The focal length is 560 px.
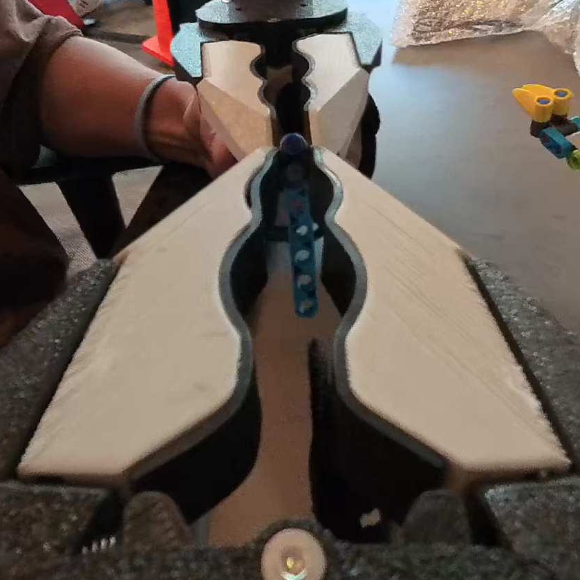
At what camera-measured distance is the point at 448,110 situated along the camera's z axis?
39.9 centimetres

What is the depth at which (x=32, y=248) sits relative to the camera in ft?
1.450

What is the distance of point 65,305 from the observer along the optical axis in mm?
88

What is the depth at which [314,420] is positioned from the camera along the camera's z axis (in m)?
0.258

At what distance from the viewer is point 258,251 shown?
106 mm

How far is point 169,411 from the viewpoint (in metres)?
0.073

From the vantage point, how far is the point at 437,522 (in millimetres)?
62

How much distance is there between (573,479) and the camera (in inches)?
2.60

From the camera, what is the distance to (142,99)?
0.389m
